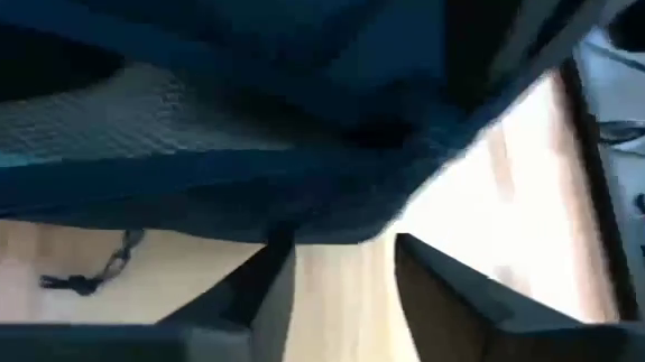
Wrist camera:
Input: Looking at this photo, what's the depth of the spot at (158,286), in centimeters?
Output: 18.2 cm
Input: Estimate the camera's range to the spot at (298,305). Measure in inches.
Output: 8.2 in
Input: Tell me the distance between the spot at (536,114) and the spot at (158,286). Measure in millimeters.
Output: 361 mm
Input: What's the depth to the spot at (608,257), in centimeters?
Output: 33.9 cm
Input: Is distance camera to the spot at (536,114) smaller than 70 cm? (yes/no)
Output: yes
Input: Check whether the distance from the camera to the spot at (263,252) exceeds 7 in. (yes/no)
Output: no
